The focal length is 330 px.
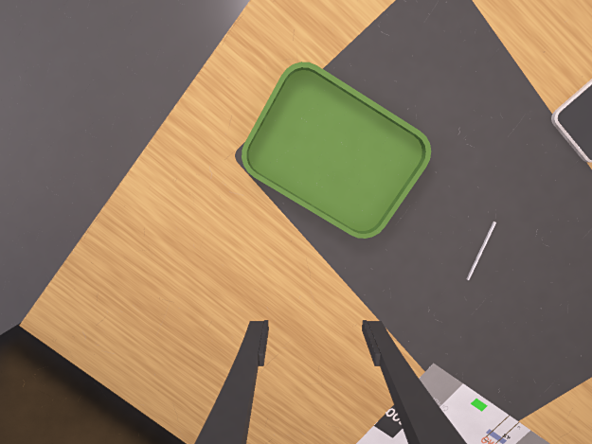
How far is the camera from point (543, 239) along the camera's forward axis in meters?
0.397

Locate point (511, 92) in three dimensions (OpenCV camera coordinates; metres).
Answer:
(0.237, -0.143, 0.362)

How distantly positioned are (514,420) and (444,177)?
358 millimetres

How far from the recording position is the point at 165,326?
44.5 cm

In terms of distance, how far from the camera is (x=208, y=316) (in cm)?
43.9

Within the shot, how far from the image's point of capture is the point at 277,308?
17.03 inches

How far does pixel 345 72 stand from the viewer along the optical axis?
1.193 feet

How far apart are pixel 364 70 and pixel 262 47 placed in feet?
0.377

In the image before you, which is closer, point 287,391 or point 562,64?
point 562,64

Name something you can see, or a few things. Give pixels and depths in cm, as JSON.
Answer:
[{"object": "tray", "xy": [334, 150], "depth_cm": 38.0}]

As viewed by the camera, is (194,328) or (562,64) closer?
(562,64)

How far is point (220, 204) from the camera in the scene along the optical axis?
0.404 m

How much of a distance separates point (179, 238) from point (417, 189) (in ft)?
0.982

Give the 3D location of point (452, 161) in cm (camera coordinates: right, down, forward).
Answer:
(18.1, -7.0, 38.1)

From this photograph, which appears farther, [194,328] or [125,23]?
[125,23]

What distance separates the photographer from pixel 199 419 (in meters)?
0.478

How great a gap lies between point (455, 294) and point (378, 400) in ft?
0.604

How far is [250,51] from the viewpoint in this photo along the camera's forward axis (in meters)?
0.363
